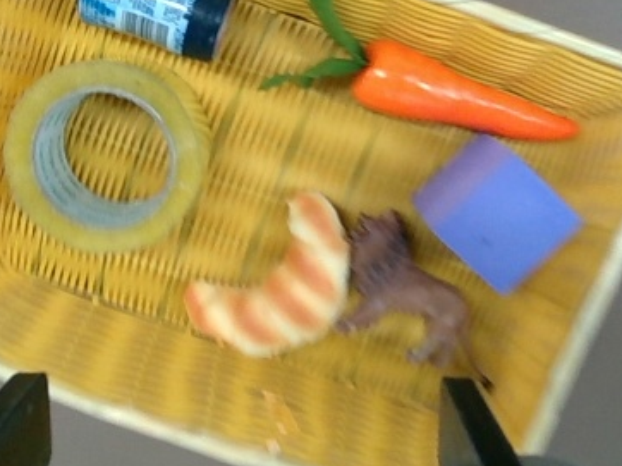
- If the tape slid steadily rightward across the picture while the purple block at pixel (493, 212) stayed put, would their side-to-side gap shrink at first?
a) no
b) yes
- b
- After rotating this photo by 180 degrees, is the tape to the right or left of the purple block at pixel (493, 212)?
a) right
b) left
- a
